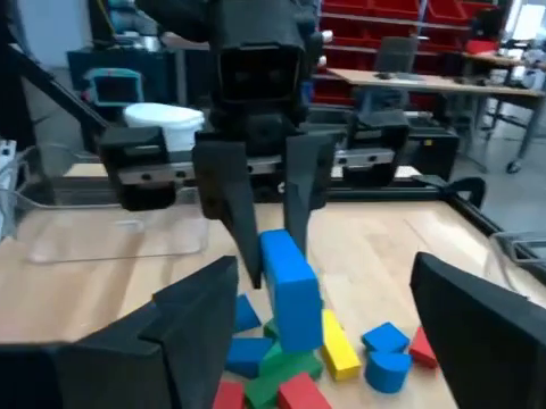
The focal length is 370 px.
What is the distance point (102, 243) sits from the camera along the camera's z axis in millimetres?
519

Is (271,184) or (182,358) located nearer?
(182,358)

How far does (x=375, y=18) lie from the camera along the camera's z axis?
4034 mm

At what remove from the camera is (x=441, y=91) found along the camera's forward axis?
123.75 inches

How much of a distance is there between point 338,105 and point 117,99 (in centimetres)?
234.2

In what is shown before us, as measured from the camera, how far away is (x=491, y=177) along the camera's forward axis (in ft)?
10.145

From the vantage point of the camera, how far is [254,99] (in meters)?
0.218

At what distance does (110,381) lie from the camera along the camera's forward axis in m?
0.044

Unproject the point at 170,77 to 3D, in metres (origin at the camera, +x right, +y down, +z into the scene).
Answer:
(-0.725, -0.898, 2.659)

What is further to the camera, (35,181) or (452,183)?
(452,183)

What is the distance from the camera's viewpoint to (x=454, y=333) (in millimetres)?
79

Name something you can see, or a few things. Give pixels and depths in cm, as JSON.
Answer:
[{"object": "blue bar", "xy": [290, 278], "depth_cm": 12.3}]

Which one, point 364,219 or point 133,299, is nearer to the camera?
point 133,299

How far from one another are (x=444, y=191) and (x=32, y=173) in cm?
69.6

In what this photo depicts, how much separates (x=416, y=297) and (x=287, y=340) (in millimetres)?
47

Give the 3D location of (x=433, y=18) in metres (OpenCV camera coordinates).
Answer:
(1.809, -2.091, 4.038)

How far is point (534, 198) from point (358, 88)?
1.723 meters

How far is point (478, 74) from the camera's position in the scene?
12.336 ft
